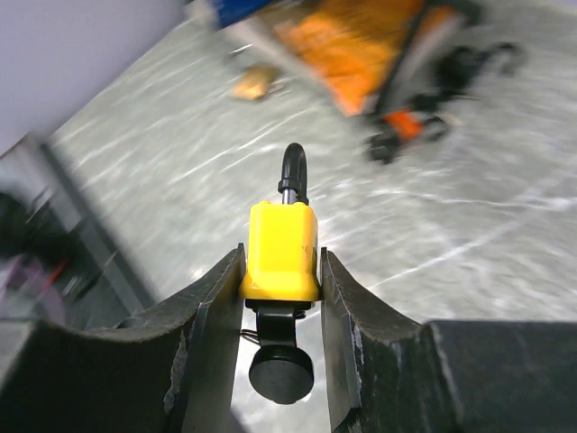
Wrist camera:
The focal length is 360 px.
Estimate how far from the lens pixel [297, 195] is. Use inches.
6.4 in.
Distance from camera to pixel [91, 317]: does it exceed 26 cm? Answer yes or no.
Yes.
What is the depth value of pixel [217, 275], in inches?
4.3 in.
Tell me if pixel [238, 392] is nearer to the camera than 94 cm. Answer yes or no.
Yes.
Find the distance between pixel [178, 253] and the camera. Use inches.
20.0 in.
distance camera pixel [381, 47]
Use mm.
484 mm.
